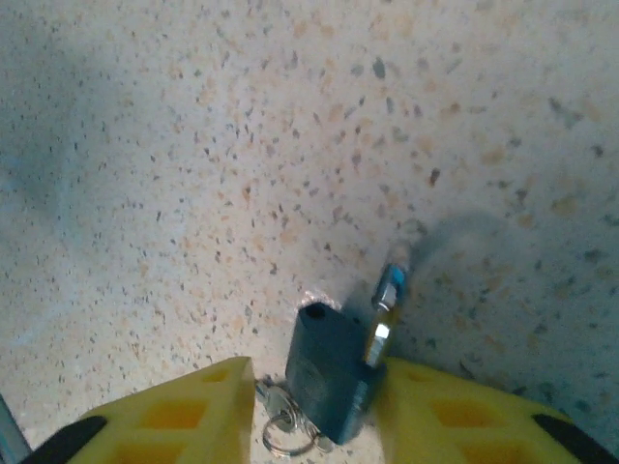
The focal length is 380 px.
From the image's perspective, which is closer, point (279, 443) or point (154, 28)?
point (279, 443)

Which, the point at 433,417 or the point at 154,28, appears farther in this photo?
the point at 154,28

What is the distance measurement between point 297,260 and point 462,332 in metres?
0.047

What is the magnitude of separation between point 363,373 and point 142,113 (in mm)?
127

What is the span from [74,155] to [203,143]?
0.094 meters

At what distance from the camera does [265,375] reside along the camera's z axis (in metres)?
0.117

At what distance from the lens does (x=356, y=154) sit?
95 millimetres

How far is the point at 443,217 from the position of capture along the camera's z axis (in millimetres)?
84

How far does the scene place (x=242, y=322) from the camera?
121 mm

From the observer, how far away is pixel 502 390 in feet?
0.258

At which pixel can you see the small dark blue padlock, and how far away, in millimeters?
(327,375), 83 millimeters

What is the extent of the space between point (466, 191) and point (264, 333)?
0.234 feet

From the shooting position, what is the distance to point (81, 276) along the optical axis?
183 millimetres

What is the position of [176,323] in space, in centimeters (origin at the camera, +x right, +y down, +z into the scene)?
(-5.0, 3.3, 14.1)

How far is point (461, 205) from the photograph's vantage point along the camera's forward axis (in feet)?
0.267

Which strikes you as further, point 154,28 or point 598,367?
point 154,28

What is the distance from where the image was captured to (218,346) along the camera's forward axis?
0.128 m

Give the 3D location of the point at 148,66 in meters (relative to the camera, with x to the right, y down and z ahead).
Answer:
(-0.062, -0.064, 0.142)

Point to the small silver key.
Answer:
(280, 425)
